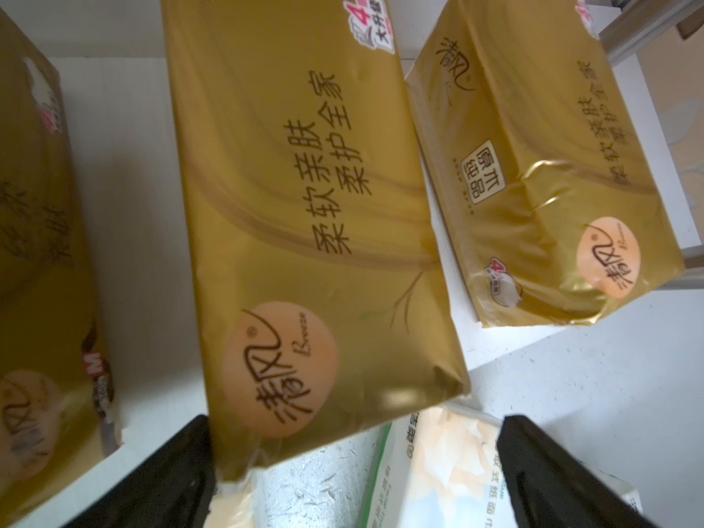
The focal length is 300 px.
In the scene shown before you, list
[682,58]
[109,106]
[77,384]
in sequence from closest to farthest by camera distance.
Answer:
[77,384], [109,106], [682,58]

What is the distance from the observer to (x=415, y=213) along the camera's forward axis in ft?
0.320

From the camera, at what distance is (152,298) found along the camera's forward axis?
13.8 centimetres

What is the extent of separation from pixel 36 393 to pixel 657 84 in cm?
67.2

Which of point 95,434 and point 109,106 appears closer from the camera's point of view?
point 95,434

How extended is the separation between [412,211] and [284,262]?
1.74 inches

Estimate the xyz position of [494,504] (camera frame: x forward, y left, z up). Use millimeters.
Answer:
(178, -88, -139)

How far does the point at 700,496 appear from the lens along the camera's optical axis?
29.9cm

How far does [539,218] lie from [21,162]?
7.57 inches

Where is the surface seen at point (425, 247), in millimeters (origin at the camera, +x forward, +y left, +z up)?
(96, -24, 5)

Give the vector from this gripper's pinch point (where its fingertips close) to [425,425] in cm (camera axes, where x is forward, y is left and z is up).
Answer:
(8.3, -4.2, -4.2)

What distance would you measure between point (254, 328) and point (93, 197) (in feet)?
0.389

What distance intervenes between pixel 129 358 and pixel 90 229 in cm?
5.7

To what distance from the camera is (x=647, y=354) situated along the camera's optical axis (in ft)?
1.021

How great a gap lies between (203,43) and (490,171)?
4.93 inches

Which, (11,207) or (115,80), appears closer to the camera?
(11,207)

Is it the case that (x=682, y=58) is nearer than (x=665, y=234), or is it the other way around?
(x=665, y=234)

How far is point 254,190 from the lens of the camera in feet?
0.280

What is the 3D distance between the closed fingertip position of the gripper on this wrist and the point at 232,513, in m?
0.099

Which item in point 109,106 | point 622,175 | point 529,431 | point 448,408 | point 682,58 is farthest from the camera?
point 682,58

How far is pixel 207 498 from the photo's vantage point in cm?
9.0

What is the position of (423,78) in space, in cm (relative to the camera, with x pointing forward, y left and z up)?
(16.9, -4.2, 10.0)

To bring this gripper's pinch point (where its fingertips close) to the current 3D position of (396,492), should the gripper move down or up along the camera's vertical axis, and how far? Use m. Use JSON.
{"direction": "down", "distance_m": 0.079}

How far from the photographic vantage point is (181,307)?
0.462ft

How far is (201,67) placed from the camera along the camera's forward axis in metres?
0.089

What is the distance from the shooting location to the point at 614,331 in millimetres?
303

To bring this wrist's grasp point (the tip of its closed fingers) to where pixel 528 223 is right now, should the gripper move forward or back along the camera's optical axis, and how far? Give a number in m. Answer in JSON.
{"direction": "forward", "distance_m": 0.036}
